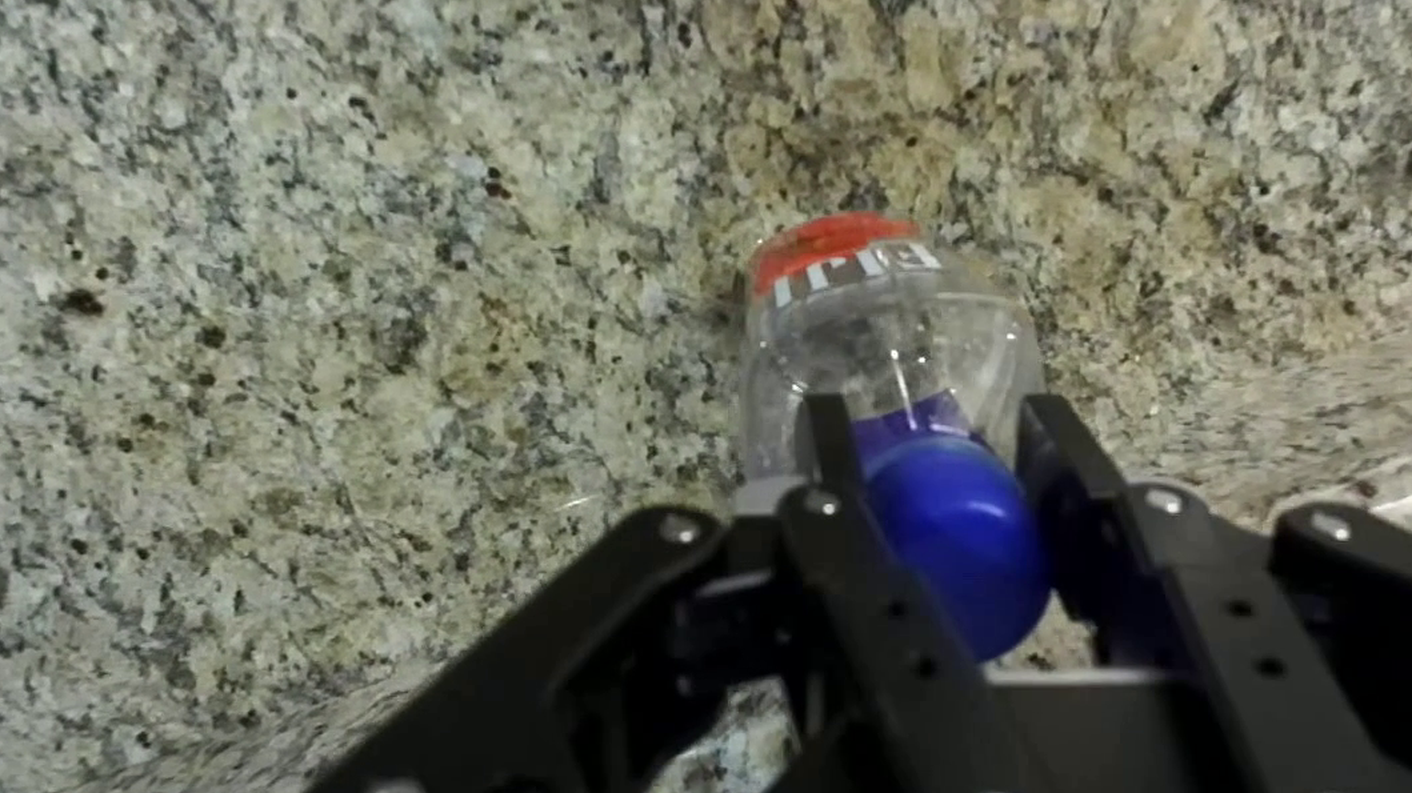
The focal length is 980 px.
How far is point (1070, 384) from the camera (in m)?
0.33
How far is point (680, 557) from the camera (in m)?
0.12
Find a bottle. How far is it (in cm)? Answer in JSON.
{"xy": [882, 328], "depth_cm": 19.8}
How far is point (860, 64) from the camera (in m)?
0.30
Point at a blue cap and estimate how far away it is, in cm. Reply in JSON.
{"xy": [947, 499], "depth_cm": 14.2}
